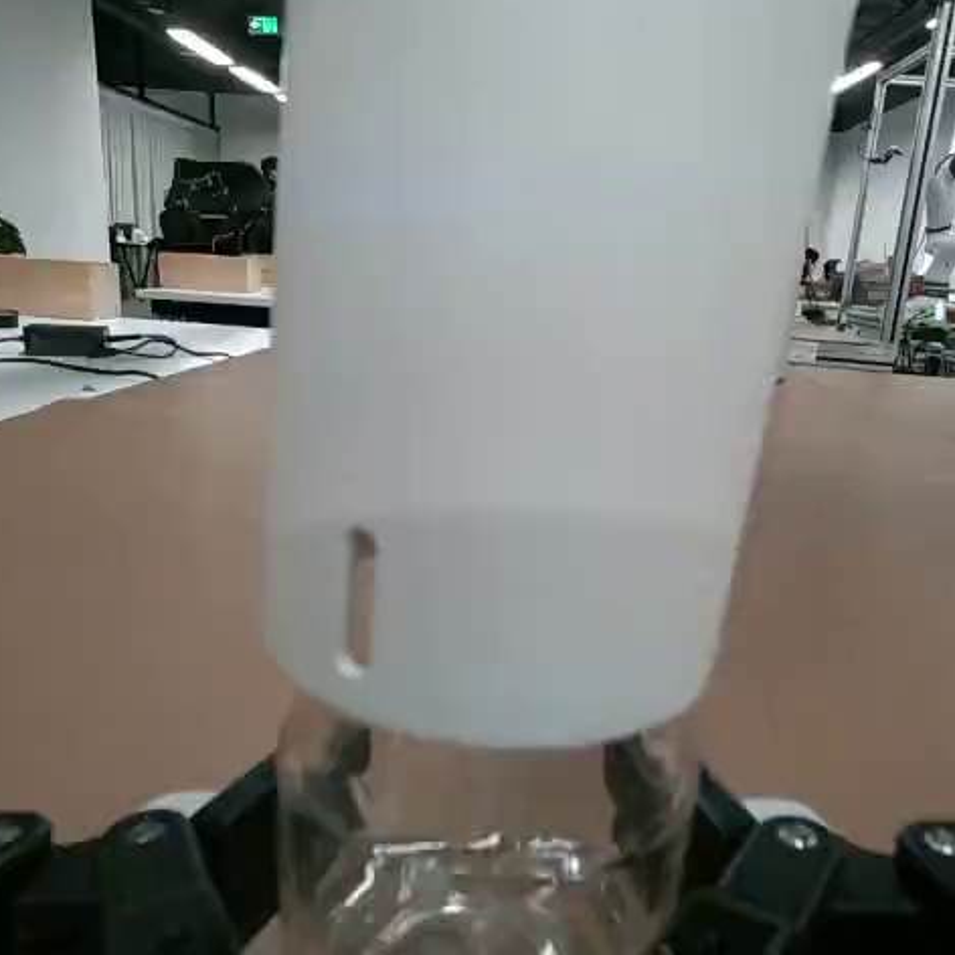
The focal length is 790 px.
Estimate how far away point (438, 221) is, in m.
0.079
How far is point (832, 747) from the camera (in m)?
0.239
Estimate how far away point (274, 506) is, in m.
0.098
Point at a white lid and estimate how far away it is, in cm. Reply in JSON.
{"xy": [529, 351], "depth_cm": 8.2}
